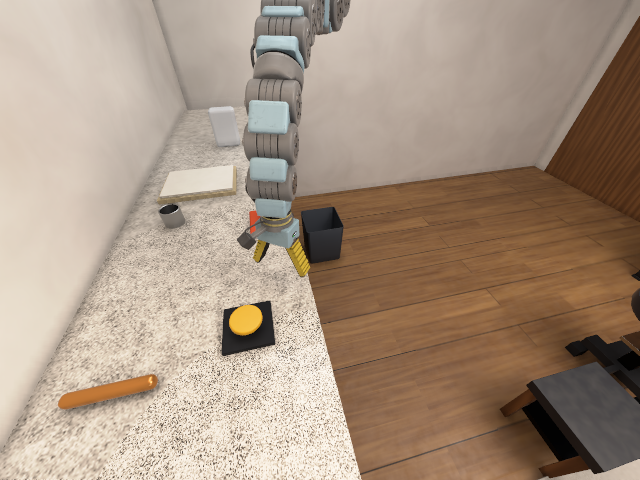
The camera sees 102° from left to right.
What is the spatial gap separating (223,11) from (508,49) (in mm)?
2272

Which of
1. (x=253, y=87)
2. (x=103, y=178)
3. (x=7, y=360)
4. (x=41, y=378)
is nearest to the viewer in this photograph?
(x=253, y=87)

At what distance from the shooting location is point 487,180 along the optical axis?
286.9cm

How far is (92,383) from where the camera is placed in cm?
49.9

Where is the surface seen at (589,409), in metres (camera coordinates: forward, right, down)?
(0.950, 0.988, 0.622)

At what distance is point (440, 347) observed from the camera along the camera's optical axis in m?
1.47

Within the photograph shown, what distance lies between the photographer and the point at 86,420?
1.489 feet

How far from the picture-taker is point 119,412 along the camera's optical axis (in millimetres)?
462

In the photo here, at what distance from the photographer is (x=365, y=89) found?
2131 mm

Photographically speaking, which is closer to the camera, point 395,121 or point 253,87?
point 253,87

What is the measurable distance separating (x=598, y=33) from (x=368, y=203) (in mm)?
2457

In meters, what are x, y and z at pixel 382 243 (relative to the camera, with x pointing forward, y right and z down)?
(2.116, 0.510, 0.029)

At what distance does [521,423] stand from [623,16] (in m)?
3.35

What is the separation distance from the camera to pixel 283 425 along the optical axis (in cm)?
44.6

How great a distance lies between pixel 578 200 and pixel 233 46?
3371 mm

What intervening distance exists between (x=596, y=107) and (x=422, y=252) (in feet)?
7.57

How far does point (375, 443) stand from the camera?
1144 mm

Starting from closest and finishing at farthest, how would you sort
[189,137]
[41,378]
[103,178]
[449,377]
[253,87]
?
1. [253,87]
2. [41,378]
3. [103,178]
4. [449,377]
5. [189,137]

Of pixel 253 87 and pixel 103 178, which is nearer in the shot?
pixel 253 87

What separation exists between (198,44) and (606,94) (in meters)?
3.49

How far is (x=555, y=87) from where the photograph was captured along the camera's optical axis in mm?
2515

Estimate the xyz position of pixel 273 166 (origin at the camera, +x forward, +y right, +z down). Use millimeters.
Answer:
(440, -79, -125)

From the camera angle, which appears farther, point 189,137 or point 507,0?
point 507,0
